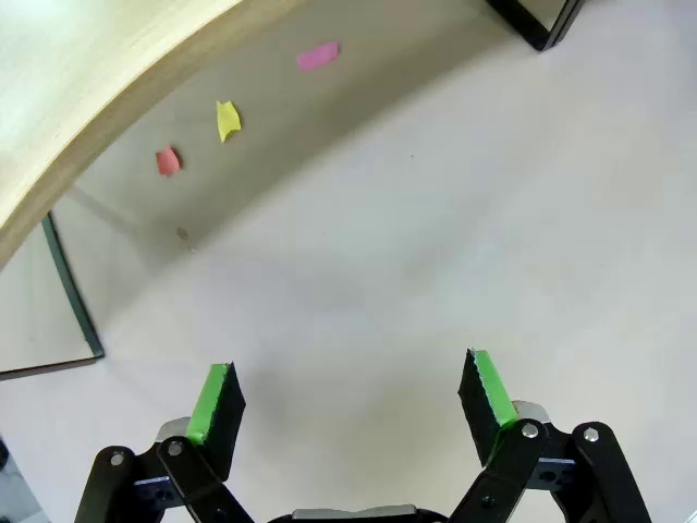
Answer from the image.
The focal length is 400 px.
Tell me how far into the scene pixel (37, 462) sits, measured from the camera.
Answer: 10.0in
Give the depth of pixel (117, 360) relative to the camera.
Answer: 9.8in
At what distance from the camera does pixel (574, 74) appear?
Answer: 9.0in
How far away does pixel (180, 414) sit from the point where this was shot?
Answer: 9.5in
Figure out whether pixel (634, 436) or pixel (90, 167) is nearer the camera.
Answer: pixel (634, 436)
Compute the depth of pixel (448, 189) in camera coordinates.
Answer: 9.2in
Please determine how far apart pixel (37, 462) and pixel (90, 167) are.
Answer: 10.9in
